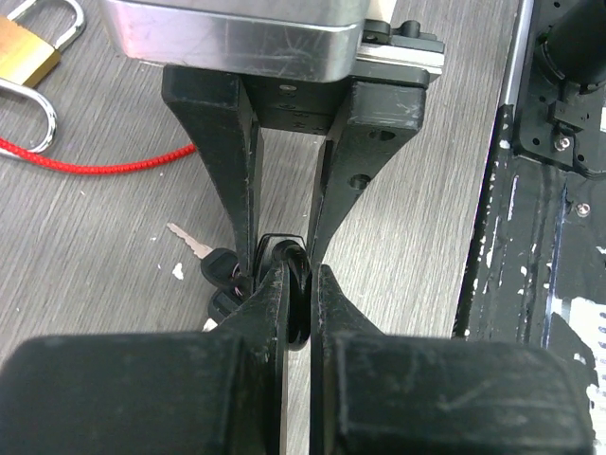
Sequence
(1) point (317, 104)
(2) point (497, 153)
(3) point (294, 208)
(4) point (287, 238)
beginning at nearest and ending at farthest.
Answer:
(1) point (317, 104) → (4) point (287, 238) → (3) point (294, 208) → (2) point (497, 153)

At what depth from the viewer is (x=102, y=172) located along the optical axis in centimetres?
24.0

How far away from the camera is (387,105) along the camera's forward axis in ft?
0.341

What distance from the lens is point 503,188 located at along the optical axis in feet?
0.948

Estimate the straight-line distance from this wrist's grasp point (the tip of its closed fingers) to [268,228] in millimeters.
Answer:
109

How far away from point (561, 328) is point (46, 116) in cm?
39.0

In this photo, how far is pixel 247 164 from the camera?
13.8 cm

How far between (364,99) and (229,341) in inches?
3.37

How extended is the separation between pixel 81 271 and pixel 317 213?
0.166m

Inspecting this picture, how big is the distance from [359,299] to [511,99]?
21.4cm

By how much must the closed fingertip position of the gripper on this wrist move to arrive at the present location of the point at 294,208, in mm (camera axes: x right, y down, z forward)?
(-4, -32, 112)

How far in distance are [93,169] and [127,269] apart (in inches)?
2.69

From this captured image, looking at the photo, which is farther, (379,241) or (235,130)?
(379,241)

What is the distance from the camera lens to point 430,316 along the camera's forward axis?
259 millimetres

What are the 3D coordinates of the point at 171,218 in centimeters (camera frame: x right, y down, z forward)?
(-8.8, -0.7, 24.7)

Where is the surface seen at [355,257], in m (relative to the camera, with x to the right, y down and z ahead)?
(0.036, 0.020, 0.260)

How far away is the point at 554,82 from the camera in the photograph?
0.305m

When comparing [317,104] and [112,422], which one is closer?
[112,422]

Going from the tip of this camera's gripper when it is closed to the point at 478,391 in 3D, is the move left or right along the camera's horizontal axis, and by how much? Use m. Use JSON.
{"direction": "right", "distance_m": 0.017}

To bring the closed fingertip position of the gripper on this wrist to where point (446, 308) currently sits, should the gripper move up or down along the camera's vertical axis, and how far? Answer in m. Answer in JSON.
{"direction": "down", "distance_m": 0.039}

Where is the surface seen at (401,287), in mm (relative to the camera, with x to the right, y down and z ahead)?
(69, 41, 260)

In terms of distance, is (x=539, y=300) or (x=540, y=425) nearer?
(x=540, y=425)

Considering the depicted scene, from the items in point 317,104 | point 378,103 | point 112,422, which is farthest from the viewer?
point 317,104

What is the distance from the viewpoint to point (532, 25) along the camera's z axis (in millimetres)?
320

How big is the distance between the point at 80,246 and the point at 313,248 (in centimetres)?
16.0

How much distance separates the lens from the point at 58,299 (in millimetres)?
227

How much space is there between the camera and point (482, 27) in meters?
0.320
